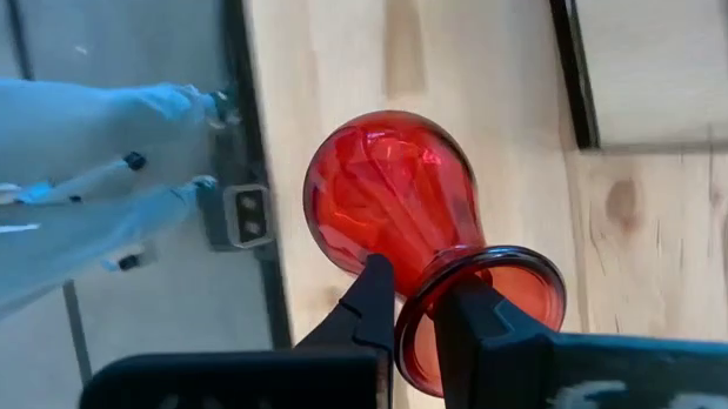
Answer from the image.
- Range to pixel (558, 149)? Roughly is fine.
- ~25 cm
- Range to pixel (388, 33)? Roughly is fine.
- ~27 cm
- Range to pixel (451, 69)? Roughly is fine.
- ~26 cm
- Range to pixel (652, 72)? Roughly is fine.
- ~19 cm
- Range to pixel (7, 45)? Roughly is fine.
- ~90 cm
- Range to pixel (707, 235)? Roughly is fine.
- ~23 cm
